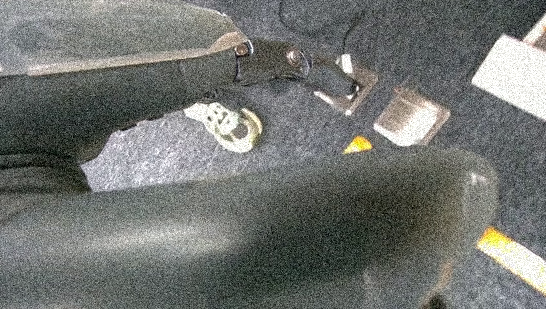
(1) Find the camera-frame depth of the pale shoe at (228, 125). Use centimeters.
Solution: 73 cm
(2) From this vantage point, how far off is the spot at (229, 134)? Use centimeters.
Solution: 73 cm
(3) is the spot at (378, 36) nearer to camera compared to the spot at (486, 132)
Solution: No
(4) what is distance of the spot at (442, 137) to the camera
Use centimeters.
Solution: 60 cm
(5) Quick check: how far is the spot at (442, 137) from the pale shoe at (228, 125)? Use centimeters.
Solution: 50 cm
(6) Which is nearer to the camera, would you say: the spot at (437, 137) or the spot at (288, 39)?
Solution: The spot at (437, 137)
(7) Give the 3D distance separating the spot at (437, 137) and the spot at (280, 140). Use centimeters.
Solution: 36 cm
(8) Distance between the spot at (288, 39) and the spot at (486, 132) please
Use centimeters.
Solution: 53 cm
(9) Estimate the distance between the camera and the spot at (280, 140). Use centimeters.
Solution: 72 cm
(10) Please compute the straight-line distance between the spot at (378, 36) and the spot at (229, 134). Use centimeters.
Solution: 45 cm
